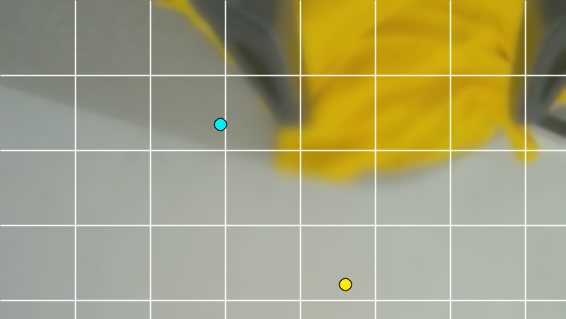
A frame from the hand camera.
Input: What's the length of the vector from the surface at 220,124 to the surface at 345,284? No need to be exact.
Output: 36 centimetres.
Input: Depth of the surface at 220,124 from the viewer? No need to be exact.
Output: 51 centimetres.
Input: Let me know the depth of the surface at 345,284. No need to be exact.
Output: 75 centimetres.
